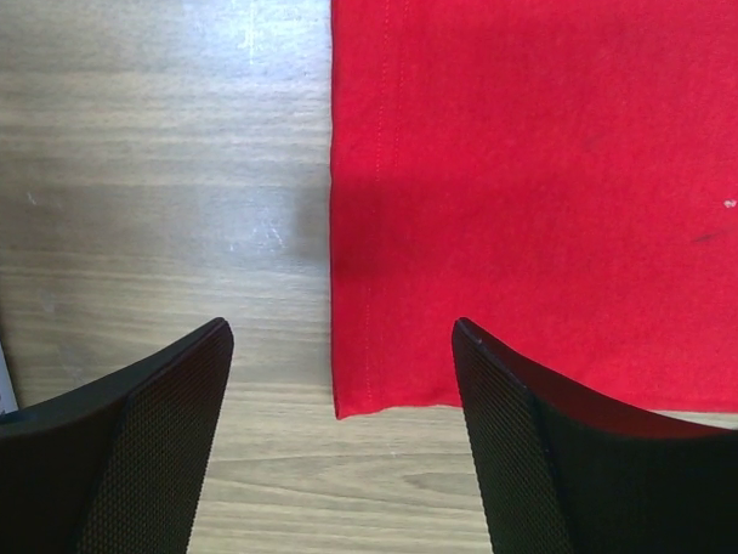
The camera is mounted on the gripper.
1. Along the approach direction, how far must the gripper still advance to reach the red cloth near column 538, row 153?
Ignoring sideways offset, the red cloth is ahead of the fingertips along the gripper's pointing direction by 6.0 centimetres.
2. how far sideways is the red cloth from the tool tip
The left/right displacement of the red cloth relative to the tool tip is 7.2 centimetres to the right.
